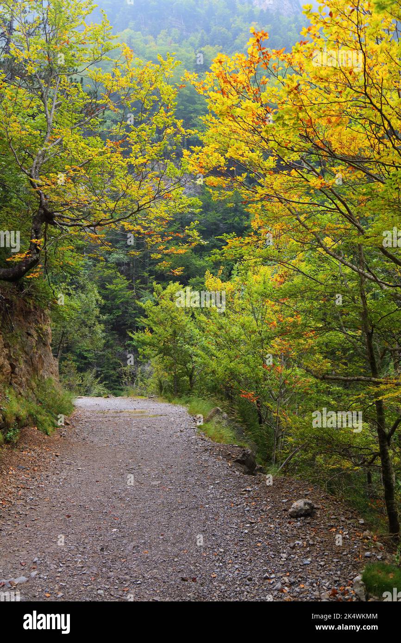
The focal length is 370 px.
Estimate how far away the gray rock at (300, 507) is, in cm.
484.0
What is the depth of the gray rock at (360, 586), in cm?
334.2
